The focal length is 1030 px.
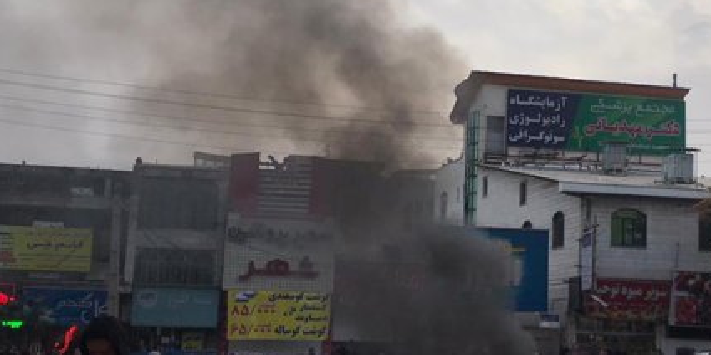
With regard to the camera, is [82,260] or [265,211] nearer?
[265,211]

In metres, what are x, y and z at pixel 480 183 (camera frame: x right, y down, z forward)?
(4.89, 0.21, 39.91)

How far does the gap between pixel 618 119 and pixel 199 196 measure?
17.1 metres

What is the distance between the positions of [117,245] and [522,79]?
17.6 meters

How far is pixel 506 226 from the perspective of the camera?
121ft

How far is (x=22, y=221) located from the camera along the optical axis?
133 feet

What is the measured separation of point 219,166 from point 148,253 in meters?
9.03

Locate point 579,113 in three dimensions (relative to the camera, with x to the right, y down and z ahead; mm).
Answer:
(9231, -2694, 41867)

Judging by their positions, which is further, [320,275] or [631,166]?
[631,166]

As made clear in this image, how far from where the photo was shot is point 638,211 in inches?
1293

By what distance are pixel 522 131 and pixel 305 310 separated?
12.3 metres

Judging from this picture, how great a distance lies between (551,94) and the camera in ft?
136

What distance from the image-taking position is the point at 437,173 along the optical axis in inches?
608

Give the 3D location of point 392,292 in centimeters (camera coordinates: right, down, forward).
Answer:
(48, 149, 1337)

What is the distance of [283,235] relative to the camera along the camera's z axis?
31.1 meters

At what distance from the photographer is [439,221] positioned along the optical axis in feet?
45.9

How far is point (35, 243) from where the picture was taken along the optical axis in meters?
39.6

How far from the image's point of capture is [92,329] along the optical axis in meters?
5.44

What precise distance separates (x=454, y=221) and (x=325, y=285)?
1776 centimetres

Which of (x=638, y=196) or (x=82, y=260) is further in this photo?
(x=82, y=260)

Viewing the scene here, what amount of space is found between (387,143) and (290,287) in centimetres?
2255

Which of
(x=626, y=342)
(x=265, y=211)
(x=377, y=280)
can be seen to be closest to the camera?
(x=377, y=280)

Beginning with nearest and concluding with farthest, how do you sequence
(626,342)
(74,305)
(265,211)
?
(265,211) < (626,342) < (74,305)
